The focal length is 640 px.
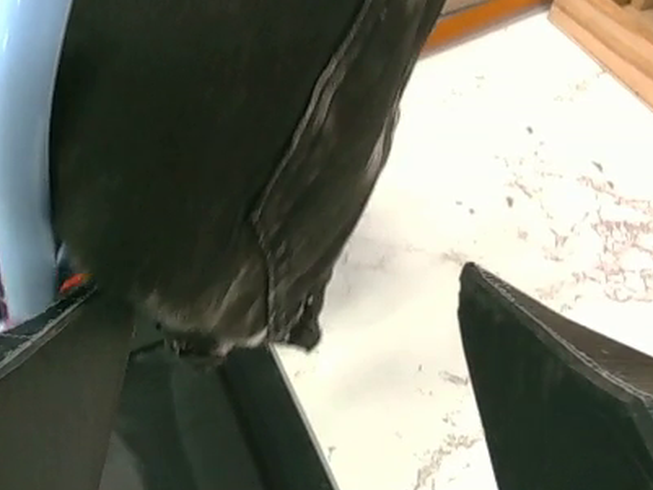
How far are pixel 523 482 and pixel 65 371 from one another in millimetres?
80

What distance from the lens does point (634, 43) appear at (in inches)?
22.13

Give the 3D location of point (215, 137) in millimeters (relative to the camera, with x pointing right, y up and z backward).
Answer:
(-22, 22, -126)

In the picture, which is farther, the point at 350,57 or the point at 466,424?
the point at 466,424

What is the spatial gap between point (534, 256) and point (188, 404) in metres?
0.27

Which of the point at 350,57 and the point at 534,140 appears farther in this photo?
the point at 534,140

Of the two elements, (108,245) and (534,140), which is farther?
(534,140)

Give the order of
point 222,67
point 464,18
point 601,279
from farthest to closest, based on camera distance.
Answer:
point 464,18 > point 601,279 > point 222,67

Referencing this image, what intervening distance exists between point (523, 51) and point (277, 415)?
42.2cm

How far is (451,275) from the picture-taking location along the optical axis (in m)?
0.46

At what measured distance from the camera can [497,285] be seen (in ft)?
0.43

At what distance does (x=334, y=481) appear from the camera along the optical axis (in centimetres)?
38.2

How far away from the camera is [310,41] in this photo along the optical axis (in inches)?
4.89

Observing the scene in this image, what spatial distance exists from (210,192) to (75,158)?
28 mm

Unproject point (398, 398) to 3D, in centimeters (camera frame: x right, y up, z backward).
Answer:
(4.5, -9.6, -41.1)

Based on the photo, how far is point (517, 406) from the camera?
11.4 centimetres

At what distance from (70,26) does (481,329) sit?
9.9cm

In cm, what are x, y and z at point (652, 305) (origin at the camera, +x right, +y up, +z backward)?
(23.1, -4.2, -46.3)

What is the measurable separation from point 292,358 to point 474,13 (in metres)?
0.39

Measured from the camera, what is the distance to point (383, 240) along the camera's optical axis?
0.48 meters

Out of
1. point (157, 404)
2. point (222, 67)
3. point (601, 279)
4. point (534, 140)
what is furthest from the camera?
point (534, 140)

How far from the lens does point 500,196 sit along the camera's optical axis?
1.665 feet

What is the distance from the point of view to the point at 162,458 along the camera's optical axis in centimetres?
37.6
